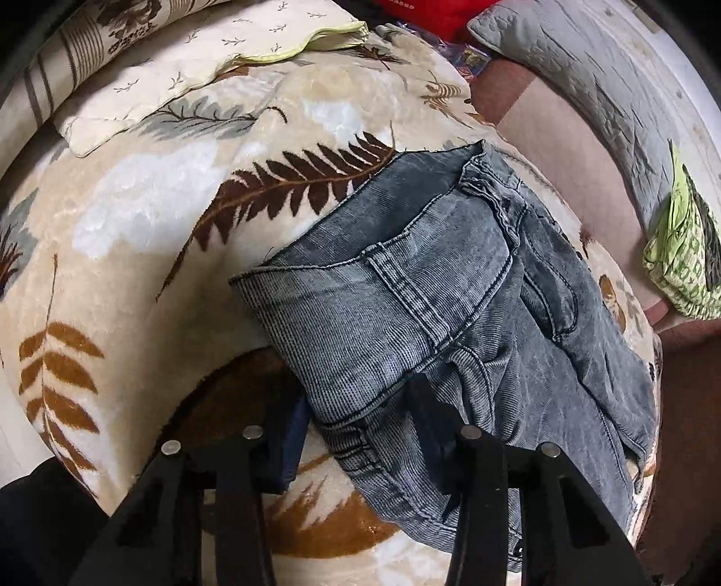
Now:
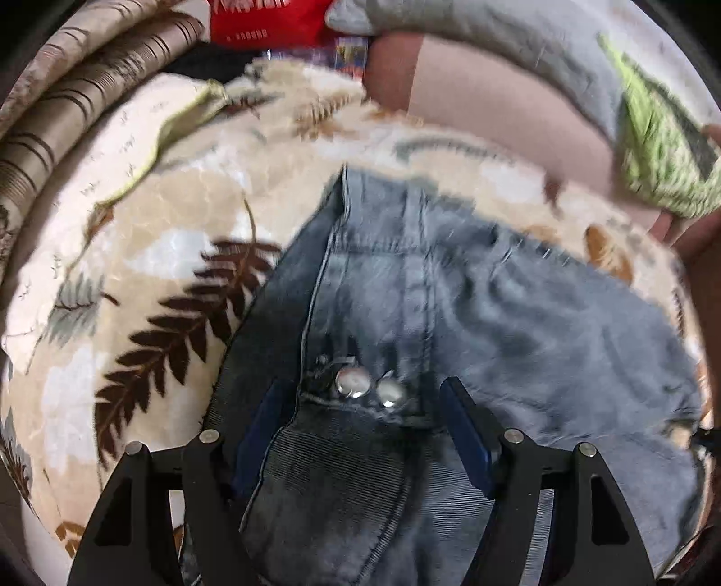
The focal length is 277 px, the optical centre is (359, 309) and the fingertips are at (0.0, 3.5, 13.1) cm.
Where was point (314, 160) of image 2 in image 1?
[436, 123]
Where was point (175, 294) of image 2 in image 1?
[331, 148]
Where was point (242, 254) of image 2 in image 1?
[386, 152]
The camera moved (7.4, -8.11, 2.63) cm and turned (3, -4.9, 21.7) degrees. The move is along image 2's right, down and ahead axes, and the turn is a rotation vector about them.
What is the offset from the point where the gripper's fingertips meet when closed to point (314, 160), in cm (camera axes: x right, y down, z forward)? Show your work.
Match in image 1: (436, 123)
Lens distortion: too large to triangulate
Depth ≈ 25.5 cm
Right of the camera ≈ -4.6 cm
Down from the camera ≈ -15.4 cm
From the fingertips = (right, down, depth) − fingertips = (-4.6, -15.4, 25.5) − (0.0, 3.5, 13.1) = (-4.6, -18.9, 12.4) cm
Between the fingers? no
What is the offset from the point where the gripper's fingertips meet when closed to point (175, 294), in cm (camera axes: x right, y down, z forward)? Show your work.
Match in image 1: (331, 148)
Lens distortion: too large to triangulate
Depth ≈ 14.8 cm
Right of the camera ≈ -11.7 cm
Down from the camera ≈ -1.0 cm
From the fingertips = (right, down, depth) − fingertips = (-11.7, -1.0, 14.8) − (0.0, 3.5, 13.1) = (-11.7, -4.5, 1.7) cm
Between the fingers? no
